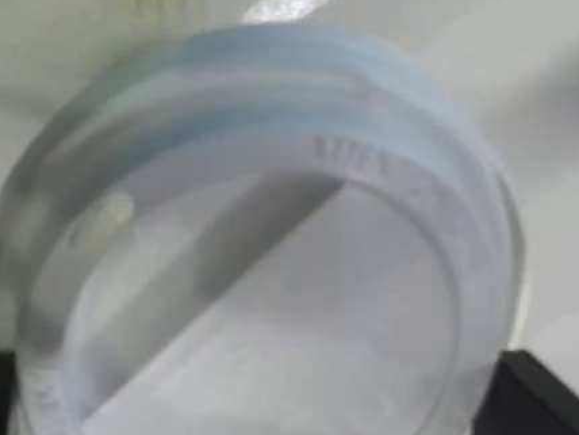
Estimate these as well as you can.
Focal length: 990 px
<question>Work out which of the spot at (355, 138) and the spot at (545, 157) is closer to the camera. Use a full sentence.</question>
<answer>Of the spot at (355, 138) and the spot at (545, 157), nearest the camera position is the spot at (355, 138).</answer>
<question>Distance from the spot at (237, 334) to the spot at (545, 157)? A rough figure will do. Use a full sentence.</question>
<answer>A straight line from the spot at (545, 157) to the spot at (237, 334) would be 182 mm long.</answer>
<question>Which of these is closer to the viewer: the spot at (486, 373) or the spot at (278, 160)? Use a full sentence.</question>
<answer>The spot at (486, 373) and the spot at (278, 160) differ in depth, and the closer of them is the spot at (278, 160).</answer>
